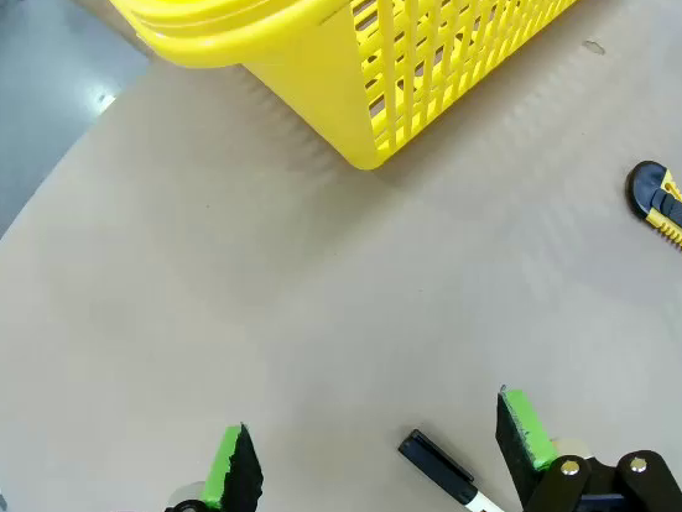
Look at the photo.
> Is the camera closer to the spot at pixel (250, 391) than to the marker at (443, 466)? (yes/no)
no
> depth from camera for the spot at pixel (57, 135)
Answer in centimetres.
around 149.6 cm
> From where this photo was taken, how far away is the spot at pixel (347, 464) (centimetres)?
around 23.6 cm
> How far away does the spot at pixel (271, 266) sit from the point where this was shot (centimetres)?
around 26.5 cm
